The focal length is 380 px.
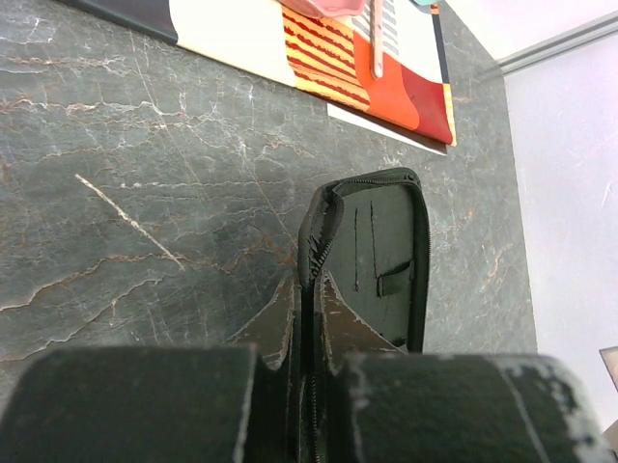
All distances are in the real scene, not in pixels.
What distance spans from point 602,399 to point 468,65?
61.1cm

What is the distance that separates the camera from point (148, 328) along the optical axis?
0.19 m

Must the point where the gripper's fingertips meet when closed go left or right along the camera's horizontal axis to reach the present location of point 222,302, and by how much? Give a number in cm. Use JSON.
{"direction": "left", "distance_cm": 5.2}

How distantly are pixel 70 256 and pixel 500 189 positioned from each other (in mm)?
651

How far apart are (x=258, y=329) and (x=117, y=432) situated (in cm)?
6.0

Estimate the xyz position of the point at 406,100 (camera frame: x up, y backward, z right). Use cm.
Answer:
(14.3, -40.7, 9.8)

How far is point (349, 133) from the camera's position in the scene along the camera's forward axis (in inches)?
13.37

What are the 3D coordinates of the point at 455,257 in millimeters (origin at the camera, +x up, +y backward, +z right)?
(-30, -475, 177)

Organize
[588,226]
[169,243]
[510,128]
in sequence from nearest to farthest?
[169,243] → [588,226] → [510,128]

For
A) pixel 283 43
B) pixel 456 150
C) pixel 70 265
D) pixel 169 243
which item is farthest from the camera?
pixel 456 150

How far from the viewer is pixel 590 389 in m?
0.65

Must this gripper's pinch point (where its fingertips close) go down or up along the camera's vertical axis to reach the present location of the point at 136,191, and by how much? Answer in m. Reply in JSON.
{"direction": "up", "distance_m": 0.040}

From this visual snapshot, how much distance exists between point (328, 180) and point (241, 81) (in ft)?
0.33

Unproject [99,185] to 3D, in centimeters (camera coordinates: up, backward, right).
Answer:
(2.3, -18.2, -10.4)

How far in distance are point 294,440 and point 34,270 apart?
0.480 feet

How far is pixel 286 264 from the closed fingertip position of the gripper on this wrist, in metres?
0.12

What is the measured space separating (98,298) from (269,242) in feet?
0.36

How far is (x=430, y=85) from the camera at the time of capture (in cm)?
46.6

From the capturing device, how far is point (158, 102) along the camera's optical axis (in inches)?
8.23

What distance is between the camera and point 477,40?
0.67 m

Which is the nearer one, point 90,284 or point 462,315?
point 90,284

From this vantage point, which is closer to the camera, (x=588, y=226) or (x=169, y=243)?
(x=169, y=243)

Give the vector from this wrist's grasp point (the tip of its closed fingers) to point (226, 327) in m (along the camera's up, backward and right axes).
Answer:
(-0.037, -0.073, -0.050)

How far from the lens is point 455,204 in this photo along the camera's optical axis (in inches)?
19.55

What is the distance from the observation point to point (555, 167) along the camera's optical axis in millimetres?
713

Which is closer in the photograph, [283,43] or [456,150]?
[283,43]

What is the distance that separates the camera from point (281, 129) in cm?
27.7
